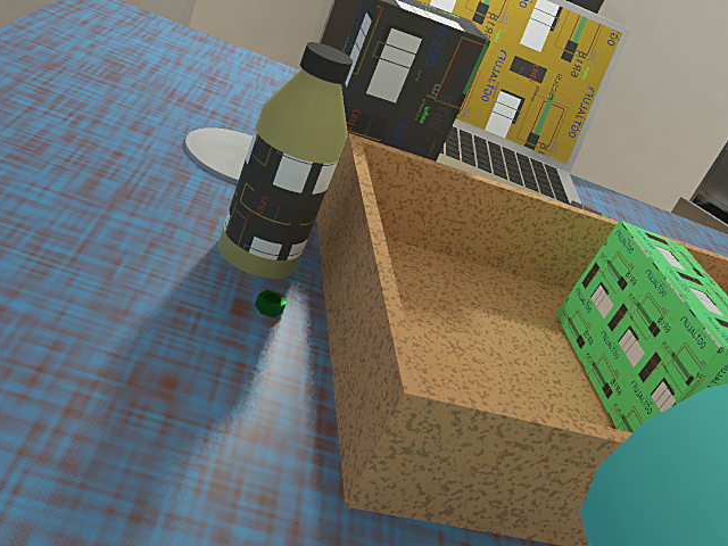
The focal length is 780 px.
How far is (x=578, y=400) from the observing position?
0.53 metres

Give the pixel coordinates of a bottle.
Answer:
(288,167)

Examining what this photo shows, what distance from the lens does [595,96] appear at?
37.26 inches

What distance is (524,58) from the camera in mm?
934

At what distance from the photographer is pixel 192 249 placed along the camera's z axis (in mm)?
519

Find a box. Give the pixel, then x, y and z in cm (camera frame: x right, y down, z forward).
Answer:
(658, 328), at (19.3, 3.6, 50.6)

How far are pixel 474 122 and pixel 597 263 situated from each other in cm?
39.7

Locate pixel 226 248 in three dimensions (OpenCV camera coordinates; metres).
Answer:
(-0.092, -0.016, 0.521)

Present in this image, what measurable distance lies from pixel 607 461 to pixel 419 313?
324 mm

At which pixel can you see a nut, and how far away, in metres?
(270,303), 0.484 metres

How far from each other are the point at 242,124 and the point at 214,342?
34.0cm

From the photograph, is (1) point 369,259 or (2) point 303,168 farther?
(2) point 303,168

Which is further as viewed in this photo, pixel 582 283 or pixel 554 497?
pixel 582 283

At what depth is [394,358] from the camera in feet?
1.20

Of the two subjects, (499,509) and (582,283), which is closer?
(499,509)

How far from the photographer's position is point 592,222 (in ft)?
2.12

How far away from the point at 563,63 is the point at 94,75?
0.54 metres

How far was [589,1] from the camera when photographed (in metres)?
2.37

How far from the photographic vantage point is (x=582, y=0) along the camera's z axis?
2.37m

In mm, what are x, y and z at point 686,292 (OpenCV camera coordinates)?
(212, 13, 506)
